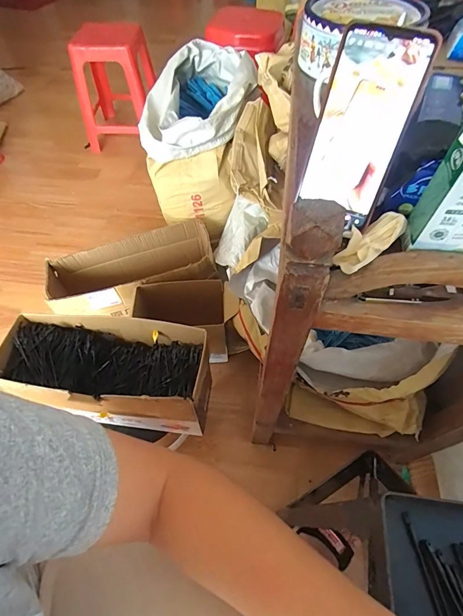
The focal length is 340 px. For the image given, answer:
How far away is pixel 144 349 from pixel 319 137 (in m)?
0.541

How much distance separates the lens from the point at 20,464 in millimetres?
181

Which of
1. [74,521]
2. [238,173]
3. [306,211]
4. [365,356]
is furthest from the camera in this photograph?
[238,173]

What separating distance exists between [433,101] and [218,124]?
595 millimetres

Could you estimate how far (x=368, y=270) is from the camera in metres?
0.329

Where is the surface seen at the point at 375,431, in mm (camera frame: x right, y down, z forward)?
(312, 268, 738)

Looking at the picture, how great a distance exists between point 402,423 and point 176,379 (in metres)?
0.446

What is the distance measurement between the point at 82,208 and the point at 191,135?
0.871 metres

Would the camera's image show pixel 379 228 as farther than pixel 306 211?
Yes

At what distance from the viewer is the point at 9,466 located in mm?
175

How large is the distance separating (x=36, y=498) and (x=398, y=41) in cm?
41.9

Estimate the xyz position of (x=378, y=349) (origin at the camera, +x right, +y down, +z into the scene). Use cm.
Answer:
(24.5, 7.0, 56.8)

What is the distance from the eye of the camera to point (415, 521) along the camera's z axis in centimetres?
25.1

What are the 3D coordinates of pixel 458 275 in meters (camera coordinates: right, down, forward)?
(0.210, -0.030, 0.314)

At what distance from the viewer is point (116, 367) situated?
695 mm

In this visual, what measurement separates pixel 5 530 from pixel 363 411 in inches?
24.88

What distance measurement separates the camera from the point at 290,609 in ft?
0.667

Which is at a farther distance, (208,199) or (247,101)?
(208,199)

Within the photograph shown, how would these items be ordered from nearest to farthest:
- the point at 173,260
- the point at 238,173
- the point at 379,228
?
the point at 379,228 → the point at 238,173 → the point at 173,260

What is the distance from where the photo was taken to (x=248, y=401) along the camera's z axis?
3.253ft

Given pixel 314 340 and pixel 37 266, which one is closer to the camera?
pixel 314 340

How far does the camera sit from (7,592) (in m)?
0.187

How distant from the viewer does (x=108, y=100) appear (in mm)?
2109
